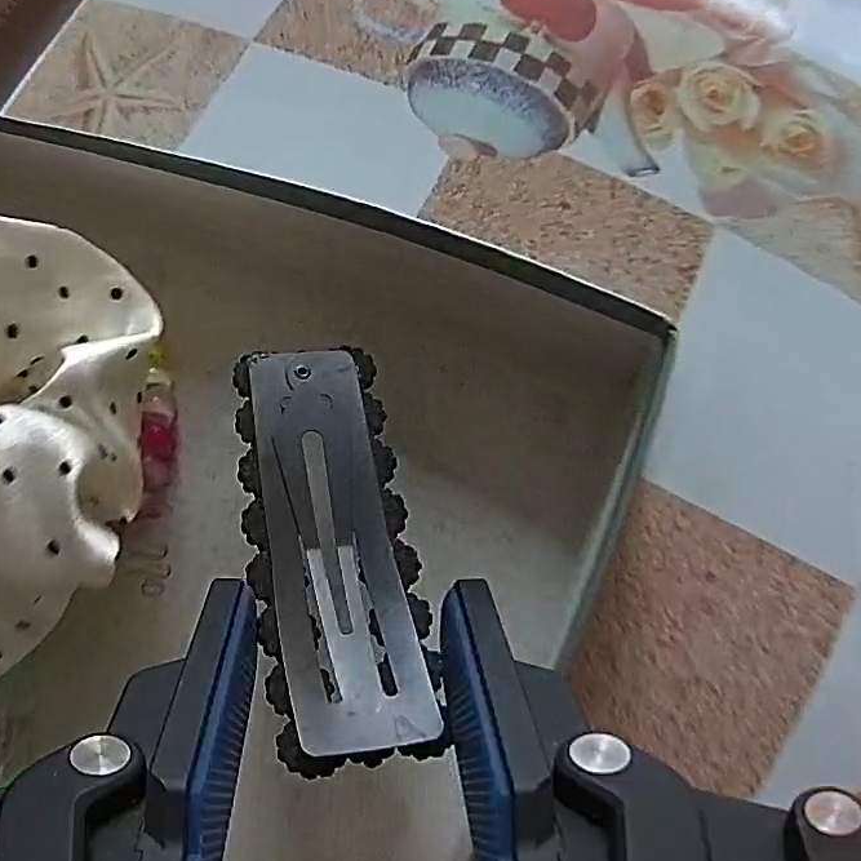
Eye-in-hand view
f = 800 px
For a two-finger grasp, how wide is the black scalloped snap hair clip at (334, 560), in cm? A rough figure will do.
3 cm.

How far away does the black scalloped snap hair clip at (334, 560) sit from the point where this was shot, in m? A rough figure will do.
0.13 m.

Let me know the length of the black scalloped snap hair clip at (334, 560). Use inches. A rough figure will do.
3 in.

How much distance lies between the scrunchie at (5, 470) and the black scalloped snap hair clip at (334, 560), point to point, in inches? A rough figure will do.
2 in.

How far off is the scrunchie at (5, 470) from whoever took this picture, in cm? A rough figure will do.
13 cm.

